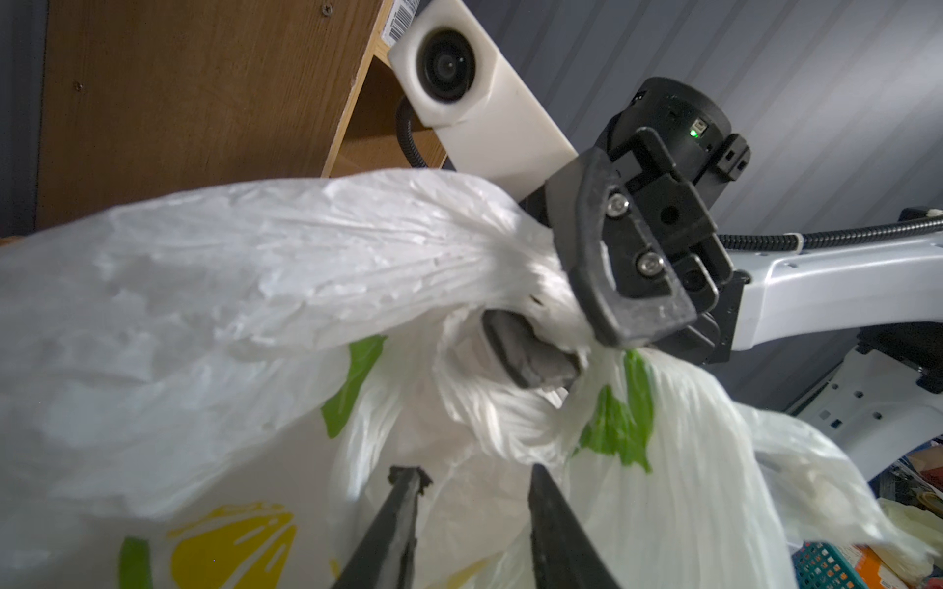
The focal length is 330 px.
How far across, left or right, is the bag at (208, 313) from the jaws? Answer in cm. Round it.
5 cm to the left

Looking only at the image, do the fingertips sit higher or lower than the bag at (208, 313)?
lower

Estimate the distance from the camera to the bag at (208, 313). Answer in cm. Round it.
approximately 6 cm

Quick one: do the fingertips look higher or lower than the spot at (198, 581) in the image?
higher

